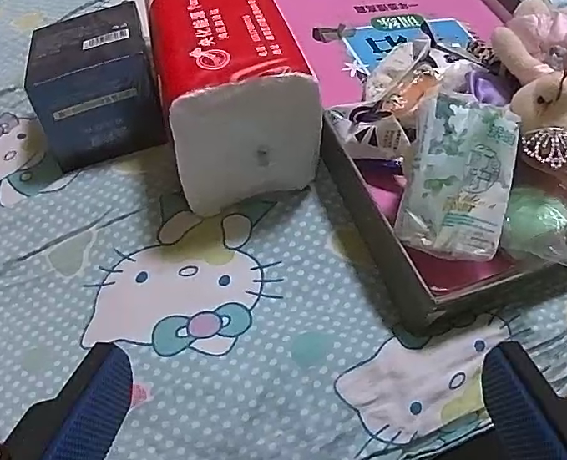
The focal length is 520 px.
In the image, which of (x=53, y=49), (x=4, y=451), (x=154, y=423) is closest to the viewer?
(x=4, y=451)

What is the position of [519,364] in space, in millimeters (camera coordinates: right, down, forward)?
(50, 29, 100)

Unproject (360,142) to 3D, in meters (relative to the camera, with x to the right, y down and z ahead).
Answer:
(0.043, -0.049, 0.284)

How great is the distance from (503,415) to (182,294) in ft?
0.63

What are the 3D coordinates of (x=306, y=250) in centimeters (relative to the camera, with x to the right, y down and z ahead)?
(1.3, 1.1, 28.3)

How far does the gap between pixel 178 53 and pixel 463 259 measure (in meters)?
0.18

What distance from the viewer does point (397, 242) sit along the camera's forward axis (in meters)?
0.24

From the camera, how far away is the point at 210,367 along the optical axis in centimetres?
23.8

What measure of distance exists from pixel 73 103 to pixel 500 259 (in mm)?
260

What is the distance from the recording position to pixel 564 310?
10.21 inches

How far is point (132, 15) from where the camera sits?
0.30 m

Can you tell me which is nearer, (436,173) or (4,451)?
(4,451)

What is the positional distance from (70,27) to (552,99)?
0.961ft

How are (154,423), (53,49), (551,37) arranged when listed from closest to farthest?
(154,423)
(551,37)
(53,49)

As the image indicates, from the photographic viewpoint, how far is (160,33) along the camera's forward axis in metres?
0.25

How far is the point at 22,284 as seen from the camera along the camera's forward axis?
261 mm

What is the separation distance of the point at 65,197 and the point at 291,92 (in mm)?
156

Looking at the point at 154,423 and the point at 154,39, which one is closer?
the point at 154,423

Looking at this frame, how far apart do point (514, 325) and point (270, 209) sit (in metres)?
0.15

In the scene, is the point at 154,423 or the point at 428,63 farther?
the point at 428,63

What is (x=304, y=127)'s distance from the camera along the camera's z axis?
0.26m

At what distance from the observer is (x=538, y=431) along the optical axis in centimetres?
8.3

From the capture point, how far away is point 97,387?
3.92 inches
